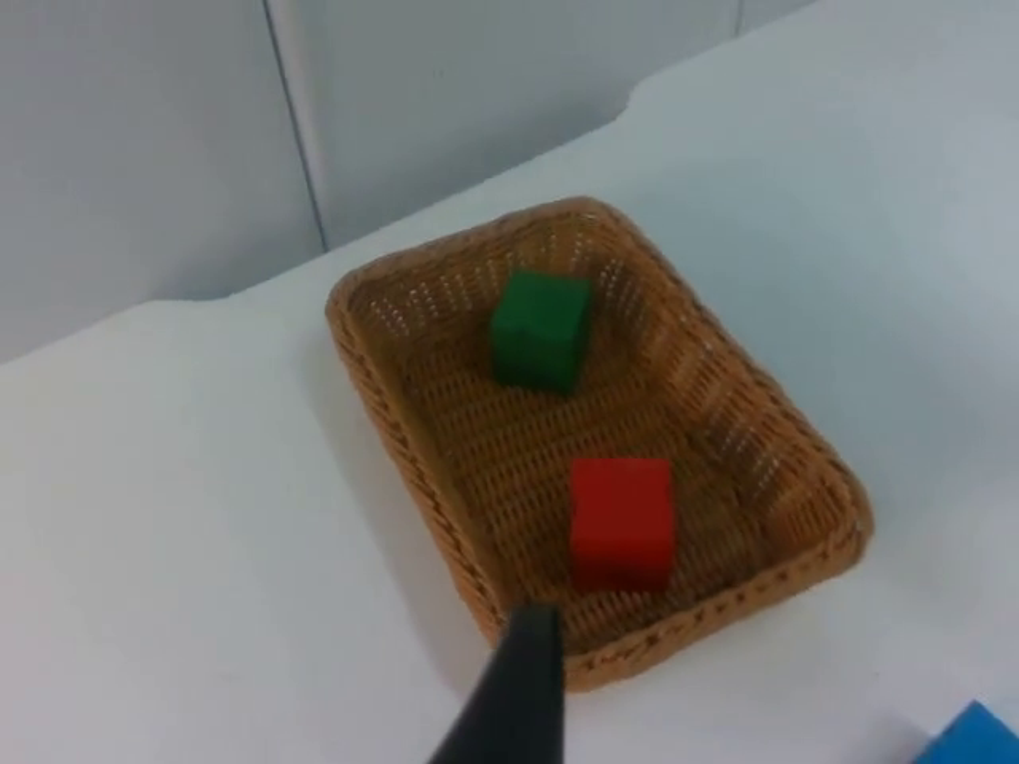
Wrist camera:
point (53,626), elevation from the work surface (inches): 0
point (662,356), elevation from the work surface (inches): 1
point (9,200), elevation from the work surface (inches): 4
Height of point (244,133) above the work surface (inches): 4
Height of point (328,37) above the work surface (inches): 5
